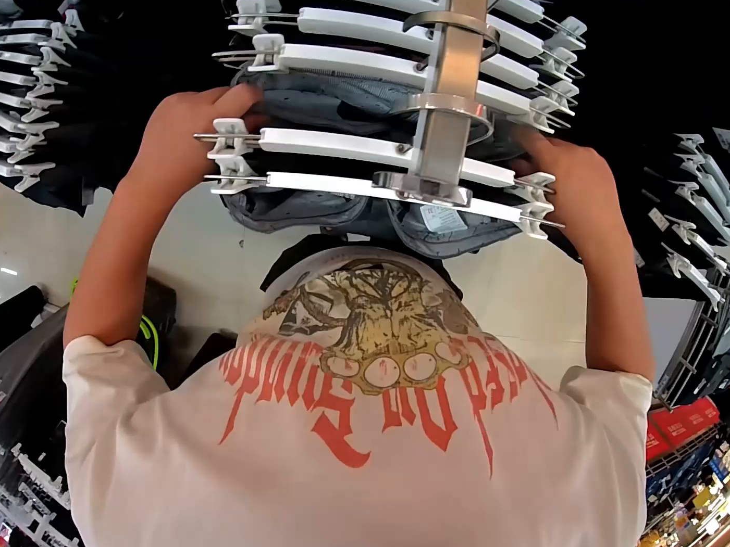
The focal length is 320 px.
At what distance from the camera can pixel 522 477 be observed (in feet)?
0.478

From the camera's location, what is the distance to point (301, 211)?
38.8 cm

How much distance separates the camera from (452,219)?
0.384 metres

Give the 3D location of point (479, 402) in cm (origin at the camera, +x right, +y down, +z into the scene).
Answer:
(8.1, 9.0, 20.0)

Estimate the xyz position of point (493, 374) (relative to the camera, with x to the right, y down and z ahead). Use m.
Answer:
(0.103, 0.080, 0.230)

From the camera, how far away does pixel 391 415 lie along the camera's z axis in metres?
0.190

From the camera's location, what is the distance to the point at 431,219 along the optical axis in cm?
40.1

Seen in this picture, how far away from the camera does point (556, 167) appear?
0.766ft

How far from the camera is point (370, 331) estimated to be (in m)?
0.279

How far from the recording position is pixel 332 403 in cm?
19.3

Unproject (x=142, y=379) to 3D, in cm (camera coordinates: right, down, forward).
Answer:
(-21.0, 10.0, 23.5)

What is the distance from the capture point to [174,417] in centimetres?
18.2
